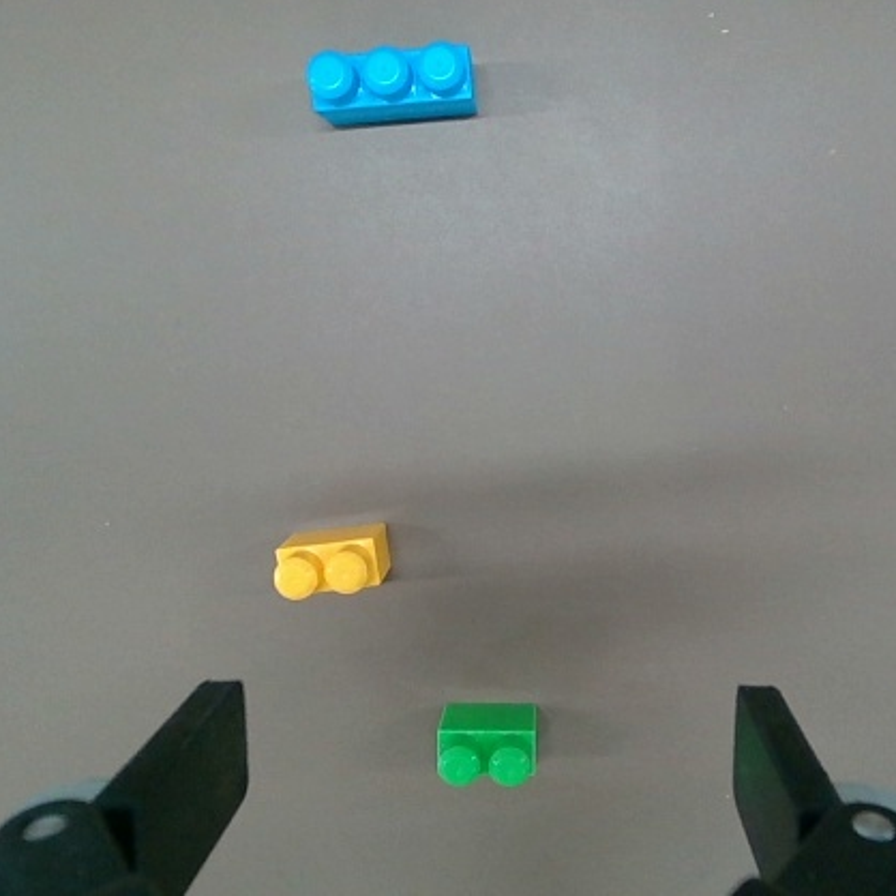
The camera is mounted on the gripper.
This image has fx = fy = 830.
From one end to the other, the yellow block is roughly 6.8 centimetres.
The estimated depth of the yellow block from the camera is 50.2 centimetres.
